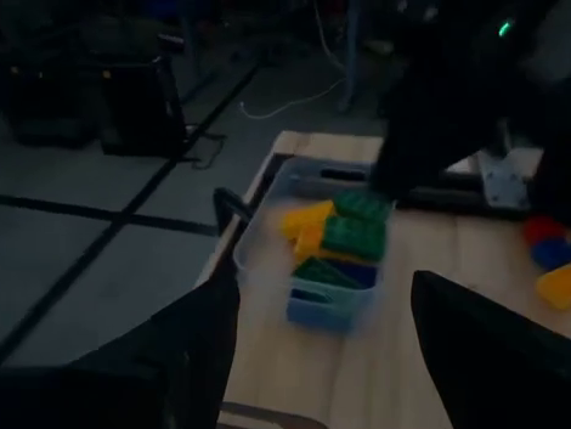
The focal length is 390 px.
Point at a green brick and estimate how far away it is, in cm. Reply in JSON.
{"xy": [356, 237], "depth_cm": 39.8}
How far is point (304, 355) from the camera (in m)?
0.368
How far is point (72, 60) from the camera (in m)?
2.096
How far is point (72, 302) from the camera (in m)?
1.480
